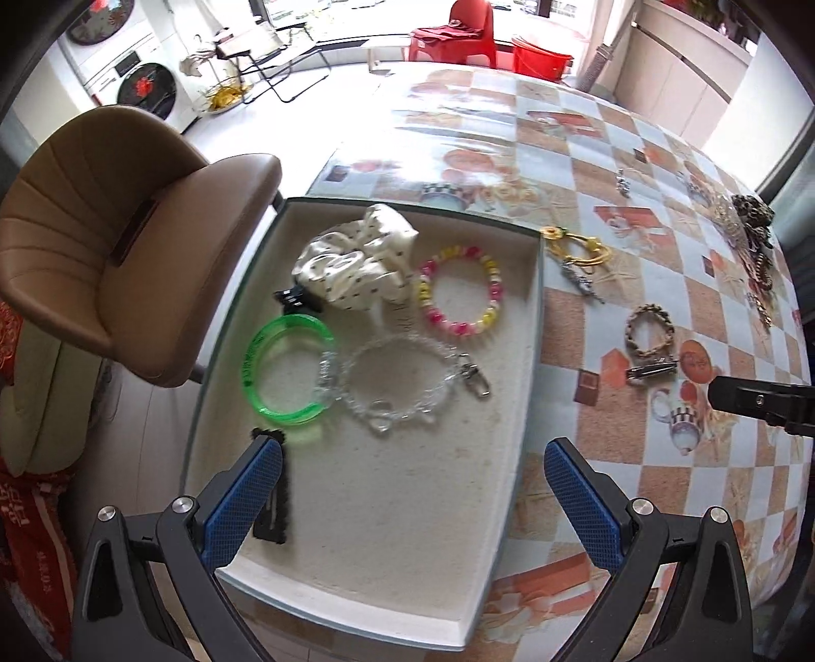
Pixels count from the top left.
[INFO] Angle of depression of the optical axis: 69°
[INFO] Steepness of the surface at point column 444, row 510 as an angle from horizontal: 2°
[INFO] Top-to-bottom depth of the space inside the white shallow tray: 0.025m
